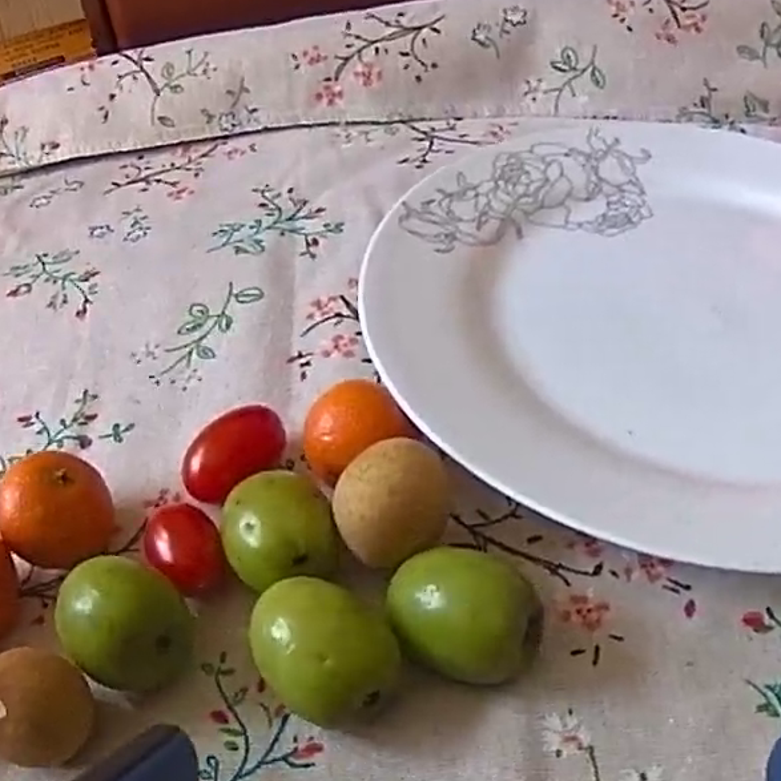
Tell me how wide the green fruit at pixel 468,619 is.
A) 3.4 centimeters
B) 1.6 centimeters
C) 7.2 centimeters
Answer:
A
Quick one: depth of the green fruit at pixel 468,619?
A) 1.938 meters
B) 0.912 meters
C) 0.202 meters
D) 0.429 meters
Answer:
C
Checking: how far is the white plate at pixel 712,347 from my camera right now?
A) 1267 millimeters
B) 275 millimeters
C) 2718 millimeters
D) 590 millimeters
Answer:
B
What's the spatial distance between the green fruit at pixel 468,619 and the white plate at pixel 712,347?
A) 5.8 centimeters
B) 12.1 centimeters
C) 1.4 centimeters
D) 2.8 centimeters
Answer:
B
